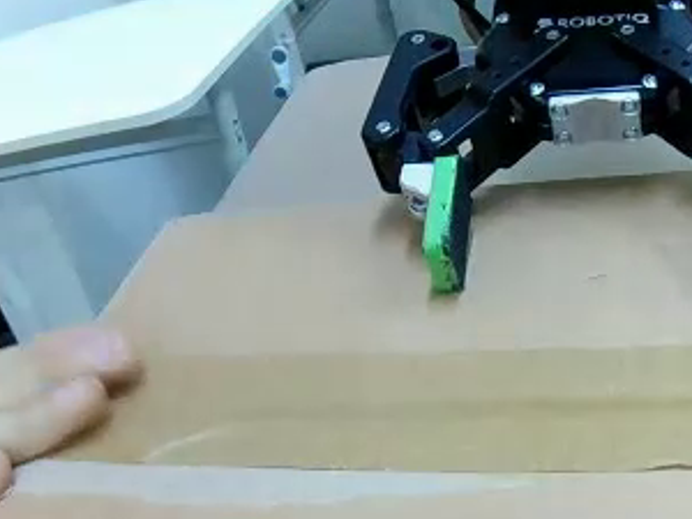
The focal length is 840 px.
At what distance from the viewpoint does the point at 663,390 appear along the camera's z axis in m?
0.194

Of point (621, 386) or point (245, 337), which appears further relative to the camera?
point (245, 337)

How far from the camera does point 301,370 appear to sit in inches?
9.36

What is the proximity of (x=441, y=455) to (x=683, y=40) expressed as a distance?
0.530ft

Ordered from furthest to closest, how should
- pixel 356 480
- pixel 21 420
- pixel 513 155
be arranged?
1. pixel 513 155
2. pixel 21 420
3. pixel 356 480

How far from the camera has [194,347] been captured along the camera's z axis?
0.853 feet

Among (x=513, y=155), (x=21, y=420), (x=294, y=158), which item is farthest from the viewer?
(x=294, y=158)

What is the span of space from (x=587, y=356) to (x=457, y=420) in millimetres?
40

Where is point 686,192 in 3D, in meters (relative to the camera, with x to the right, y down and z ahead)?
(0.115, -0.024, 0.267)

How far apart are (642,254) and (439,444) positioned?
0.305 ft

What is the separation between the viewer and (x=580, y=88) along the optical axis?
0.864 feet

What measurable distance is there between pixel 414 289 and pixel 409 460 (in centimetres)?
7.1

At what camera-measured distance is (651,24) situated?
265mm

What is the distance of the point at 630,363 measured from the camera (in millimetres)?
206

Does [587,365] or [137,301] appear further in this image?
[137,301]

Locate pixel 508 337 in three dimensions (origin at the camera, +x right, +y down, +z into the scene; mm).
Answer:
(45, 21, 227)

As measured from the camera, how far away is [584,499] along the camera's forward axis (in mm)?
160

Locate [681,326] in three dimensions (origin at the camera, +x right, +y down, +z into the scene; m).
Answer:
(0.090, 0.017, 0.212)

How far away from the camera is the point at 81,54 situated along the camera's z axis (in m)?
1.095

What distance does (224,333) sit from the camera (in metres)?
0.263

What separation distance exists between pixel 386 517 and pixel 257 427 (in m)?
0.063

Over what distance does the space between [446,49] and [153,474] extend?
6.72 inches

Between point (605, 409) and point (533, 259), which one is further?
point (533, 259)
